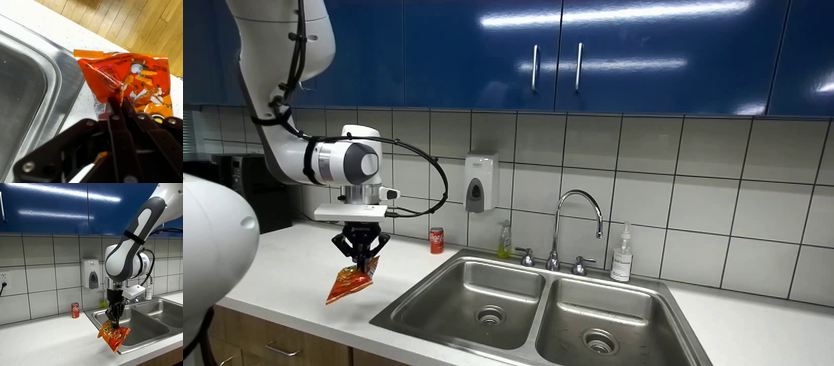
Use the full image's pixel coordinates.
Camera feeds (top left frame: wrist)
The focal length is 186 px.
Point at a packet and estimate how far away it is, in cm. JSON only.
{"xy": [149, 76], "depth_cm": 17.1}
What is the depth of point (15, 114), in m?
0.461
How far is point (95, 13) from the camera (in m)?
1.095
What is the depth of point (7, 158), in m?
0.495
